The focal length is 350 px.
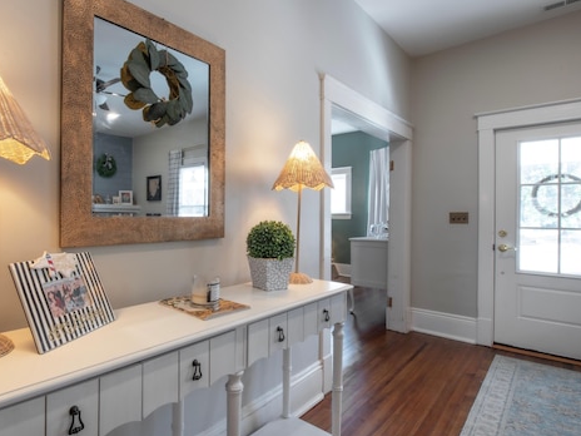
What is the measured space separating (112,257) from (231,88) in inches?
39.1

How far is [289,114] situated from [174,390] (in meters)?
1.66

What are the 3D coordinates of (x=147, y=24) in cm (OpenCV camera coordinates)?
(-56, -75, 135)

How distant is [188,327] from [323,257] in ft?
4.86

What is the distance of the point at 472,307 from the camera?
11.6 ft

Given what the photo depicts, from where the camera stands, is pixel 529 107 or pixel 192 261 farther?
pixel 529 107

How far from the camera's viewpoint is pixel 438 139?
377cm

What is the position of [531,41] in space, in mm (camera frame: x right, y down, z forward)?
(2050, -1509, 3364)

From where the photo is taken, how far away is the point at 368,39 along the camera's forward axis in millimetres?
3079

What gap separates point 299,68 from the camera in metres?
2.25

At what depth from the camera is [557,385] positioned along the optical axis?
8.75 ft

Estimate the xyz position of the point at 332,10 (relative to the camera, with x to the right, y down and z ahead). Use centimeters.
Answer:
(27, -144, 258)

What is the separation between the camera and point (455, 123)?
368cm

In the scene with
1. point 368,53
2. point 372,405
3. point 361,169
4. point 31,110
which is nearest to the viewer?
point 31,110

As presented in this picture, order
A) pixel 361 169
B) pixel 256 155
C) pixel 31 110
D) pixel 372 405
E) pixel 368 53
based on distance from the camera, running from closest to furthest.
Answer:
pixel 31 110 < pixel 256 155 < pixel 372 405 < pixel 368 53 < pixel 361 169

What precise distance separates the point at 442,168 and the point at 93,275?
3487mm

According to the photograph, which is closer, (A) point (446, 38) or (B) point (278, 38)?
(B) point (278, 38)

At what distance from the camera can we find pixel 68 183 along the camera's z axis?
1.10 metres

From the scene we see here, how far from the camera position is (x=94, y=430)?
0.77 m

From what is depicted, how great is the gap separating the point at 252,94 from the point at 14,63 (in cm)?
109

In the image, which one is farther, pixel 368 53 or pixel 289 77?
pixel 368 53

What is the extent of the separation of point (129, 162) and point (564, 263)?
11.5 feet

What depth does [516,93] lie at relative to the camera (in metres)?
3.40
